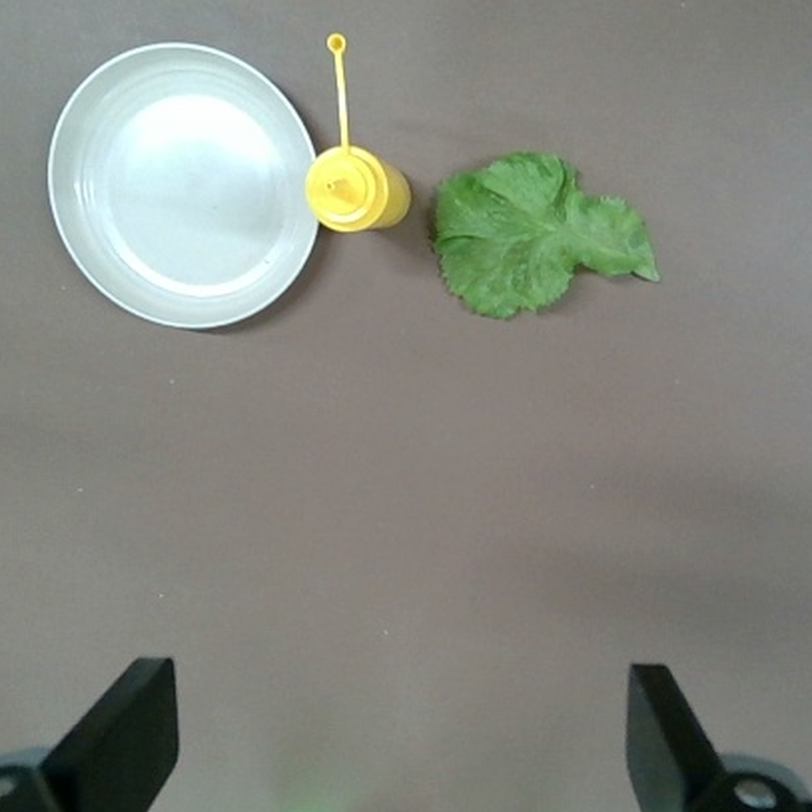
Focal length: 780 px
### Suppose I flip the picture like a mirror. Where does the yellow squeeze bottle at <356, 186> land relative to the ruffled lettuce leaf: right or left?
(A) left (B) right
(B) right

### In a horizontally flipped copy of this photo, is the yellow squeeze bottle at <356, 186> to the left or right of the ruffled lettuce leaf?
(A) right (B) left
(A) right

